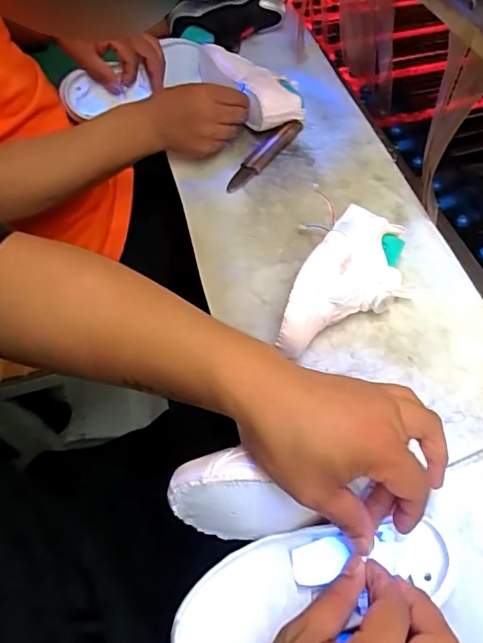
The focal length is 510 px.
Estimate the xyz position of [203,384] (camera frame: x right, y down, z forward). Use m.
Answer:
(-0.020, 0.038, 0.340)

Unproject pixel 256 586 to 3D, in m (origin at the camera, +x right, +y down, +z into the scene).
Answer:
(0.015, 0.180, 0.370)

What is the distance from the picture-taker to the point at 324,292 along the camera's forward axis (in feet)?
1.48

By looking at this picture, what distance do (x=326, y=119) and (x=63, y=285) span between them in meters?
0.50

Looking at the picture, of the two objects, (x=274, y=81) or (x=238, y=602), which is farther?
(x=274, y=81)

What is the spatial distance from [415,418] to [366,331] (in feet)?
0.52

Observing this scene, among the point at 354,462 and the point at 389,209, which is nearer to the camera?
the point at 354,462

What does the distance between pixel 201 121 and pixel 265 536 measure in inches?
18.21

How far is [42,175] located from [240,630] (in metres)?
0.50

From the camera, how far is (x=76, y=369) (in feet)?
1.27

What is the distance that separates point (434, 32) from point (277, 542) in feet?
3.19

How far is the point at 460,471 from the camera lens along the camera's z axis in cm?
39.2

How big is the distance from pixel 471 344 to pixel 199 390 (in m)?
0.27

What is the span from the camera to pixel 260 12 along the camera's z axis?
33.31 inches

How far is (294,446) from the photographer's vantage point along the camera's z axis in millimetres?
315

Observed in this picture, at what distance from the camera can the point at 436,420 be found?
35.2 centimetres

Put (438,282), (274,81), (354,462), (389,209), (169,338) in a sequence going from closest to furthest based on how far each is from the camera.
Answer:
(354,462), (169,338), (438,282), (389,209), (274,81)

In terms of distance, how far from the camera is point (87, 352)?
37.1cm

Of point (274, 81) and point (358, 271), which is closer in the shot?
point (358, 271)

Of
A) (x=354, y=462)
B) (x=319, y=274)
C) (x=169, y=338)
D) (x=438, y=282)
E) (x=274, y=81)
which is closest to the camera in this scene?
(x=354, y=462)

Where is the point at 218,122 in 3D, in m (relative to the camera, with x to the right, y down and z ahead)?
(-0.023, -0.247, 0.625)

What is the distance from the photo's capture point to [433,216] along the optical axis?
569 mm

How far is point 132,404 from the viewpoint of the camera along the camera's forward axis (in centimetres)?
112.6
